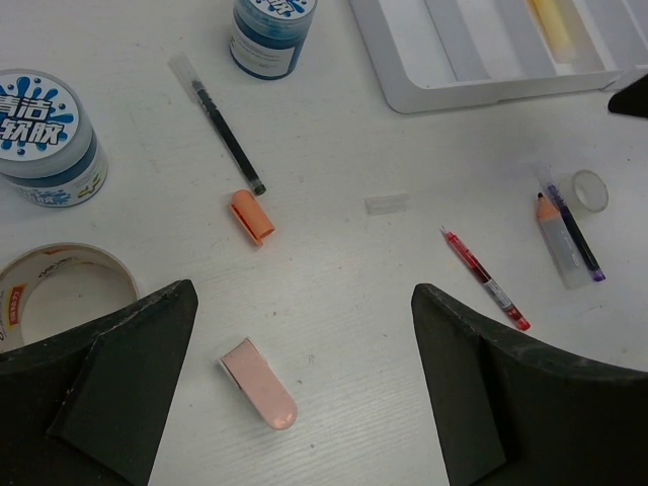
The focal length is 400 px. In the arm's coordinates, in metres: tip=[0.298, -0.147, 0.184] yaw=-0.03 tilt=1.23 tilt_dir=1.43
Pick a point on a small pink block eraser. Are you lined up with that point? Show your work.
Small pink block eraser: at (246, 365)
Going straight down, the gripper lands at: (243, 336)
Gap right in the picture ≈ 0.000 m
Gap up in the picture ≈ -0.022 m
Picture right, in the arm's axes = (cos(yaw), sin(yaw)) = (cos(-0.03), sin(-0.03)) = (1.000, -0.030)
Picture up, in the arm's axes = (-sin(yaw), cos(yaw)) = (0.030, 1.000)
Move = gap right × picture right + gap up × picture up = 0.000 × (1.000, -0.030) + (-0.022) × (0.030, 1.000) = (-0.001, -0.022) m
New position = tip + move = (0.298, -0.147) + (-0.001, -0.022) = (0.297, -0.169) m
Distance to move = √((-0.001)² + (-0.022)²) = 0.022 m
Lined up (within 0.02 m)? 0.022 ≥ 0.02, so no
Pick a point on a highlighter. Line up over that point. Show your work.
Highlighter: at (570, 263)
Going straight down, the gripper lands at: (243, 336)
Gap right in the picture ≈ 0.324 m
Gap up in the picture ≈ 0.084 m
Picture right, in the arm's axes = (cos(yaw), sin(yaw)) = (cos(-0.03), sin(-0.03)) = (1.000, -0.030)
Picture up, in the arm's axes = (-sin(yaw), cos(yaw)) = (0.030, 1.000)
Move = gap right × picture right + gap up × picture up = 0.324 × (1.000, -0.030) + 0.084 × (0.030, 1.000) = (0.327, 0.074) m
New position = tip + move = (0.298, -0.147) + (0.327, 0.074) = (0.625, -0.073) m
Distance to move = √(0.327² + 0.074²) = 0.335 m
Lined up already (within 0.02 m)? 0.335 ≥ 0.02, so no
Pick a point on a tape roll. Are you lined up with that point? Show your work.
Tape roll: at (30, 268)
Going straight down, the gripper lands at: (243, 336)
Gap right in the picture ≈ -0.139 m
Gap up in the picture ≈ 0.033 m
Picture right, in the arm's axes = (cos(yaw), sin(yaw)) = (cos(-0.03), sin(-0.03)) = (1.000, -0.030)
Picture up, in the arm's axes = (-sin(yaw), cos(yaw)) = (0.030, 1.000)
Move = gap right × picture right + gap up × picture up = -0.139 × (1.000, -0.030) + 0.033 × (0.030, 1.000) = (-0.138, 0.037) m
New position = tip + move = (0.298, -0.147) + (-0.138, 0.037) = (0.160, -0.110) m
Distance to move = √((-0.138)² + 0.037²) = 0.143 m
Lined up (within 0.02 m)? 0.143 ≥ 0.02, so no
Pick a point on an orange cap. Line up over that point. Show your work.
Orange cap: at (246, 208)
Going straight down, the gripper lands at: (243, 336)
Gap right in the picture ≈ -0.007 m
Gap up in the picture ≈ 0.095 m
Picture right, in the arm's axes = (cos(yaw), sin(yaw)) = (cos(-0.03), sin(-0.03)) = (1.000, -0.030)
Picture up, in the arm's axes = (-sin(yaw), cos(yaw)) = (0.030, 1.000)
Move = gap right × picture right + gap up × picture up = -0.007 × (1.000, -0.030) + 0.095 × (0.030, 1.000) = (-0.004, 0.095) m
New position = tip + move = (0.298, -0.147) + (-0.004, 0.095) = (0.294, -0.052) m
Distance to move = √((-0.004)² + 0.095²) = 0.095 m
Lined up already (within 0.02 m)? 0.095 ≥ 0.02, so no
